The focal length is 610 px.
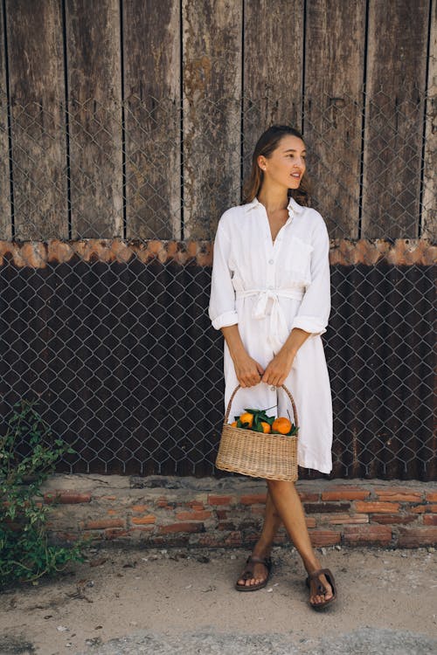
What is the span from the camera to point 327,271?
2.74 metres

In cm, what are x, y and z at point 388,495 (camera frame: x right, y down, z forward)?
(92, 91, 334)

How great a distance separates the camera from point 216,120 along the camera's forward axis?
10.5 feet

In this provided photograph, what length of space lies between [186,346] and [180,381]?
7.5 inches

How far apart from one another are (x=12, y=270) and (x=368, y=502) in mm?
2289

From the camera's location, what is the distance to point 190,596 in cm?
288

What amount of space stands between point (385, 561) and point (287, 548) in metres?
0.52

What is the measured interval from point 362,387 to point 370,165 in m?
1.18

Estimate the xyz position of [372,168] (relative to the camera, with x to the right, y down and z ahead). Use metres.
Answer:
(0.81, -0.84, 3.23)

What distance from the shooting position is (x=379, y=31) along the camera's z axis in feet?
10.4

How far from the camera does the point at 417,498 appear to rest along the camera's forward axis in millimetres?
3338

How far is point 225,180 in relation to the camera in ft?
10.6

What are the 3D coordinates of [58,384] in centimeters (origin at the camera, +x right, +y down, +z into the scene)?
(-86, 31, 332)

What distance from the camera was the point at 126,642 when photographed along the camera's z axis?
2537 mm

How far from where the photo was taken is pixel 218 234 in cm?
287

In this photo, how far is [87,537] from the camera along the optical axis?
131 inches

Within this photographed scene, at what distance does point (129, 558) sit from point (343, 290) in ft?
5.97

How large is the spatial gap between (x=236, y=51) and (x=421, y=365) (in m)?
1.92
